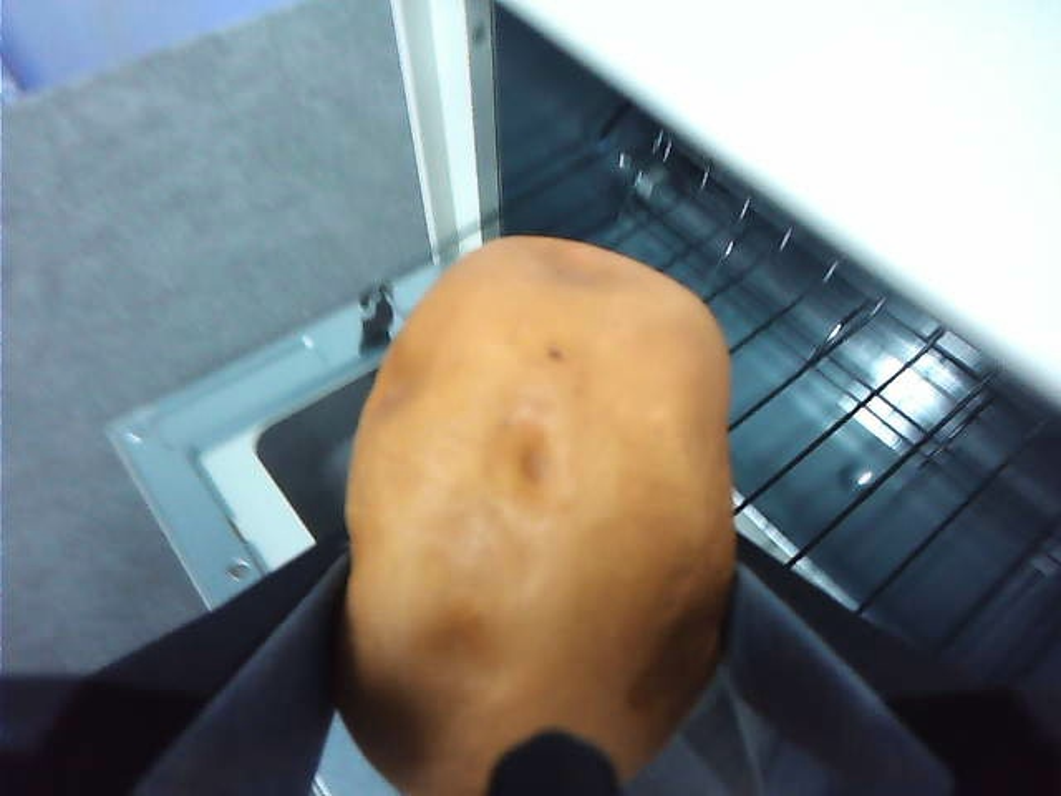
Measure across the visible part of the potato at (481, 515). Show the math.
Actual size ~ 5.3 cm
Edges: (346, 507), (732, 530)
Apparent size = sqrt((732 - 346)**2 + (530 - 507)**2) = 387 px
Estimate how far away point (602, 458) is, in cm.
9.0
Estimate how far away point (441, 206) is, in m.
0.323
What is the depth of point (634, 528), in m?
0.090
